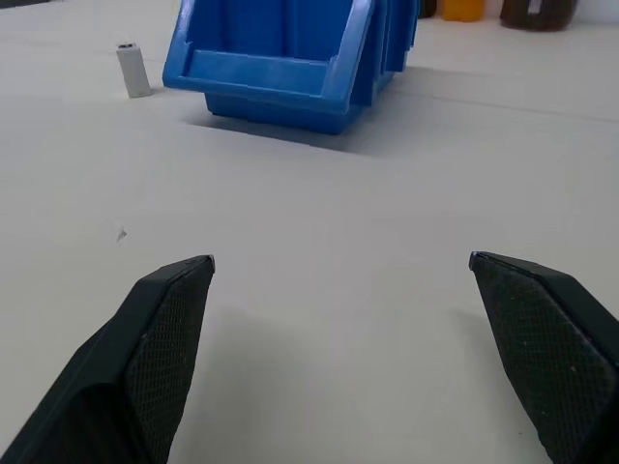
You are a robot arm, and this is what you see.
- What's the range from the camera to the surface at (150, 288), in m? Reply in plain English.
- Looking through the camera, the surface at (150, 288) is about 0.07 meters away.
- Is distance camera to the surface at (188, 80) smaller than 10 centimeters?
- No.
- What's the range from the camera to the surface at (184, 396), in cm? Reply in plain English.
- From the viewpoint of this photo, the surface at (184, 396) is 8 centimeters away.
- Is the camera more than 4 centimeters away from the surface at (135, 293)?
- Yes.
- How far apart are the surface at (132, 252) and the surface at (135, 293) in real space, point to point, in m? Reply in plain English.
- The surface at (132, 252) and the surface at (135, 293) sit about 0.10 meters from each other.
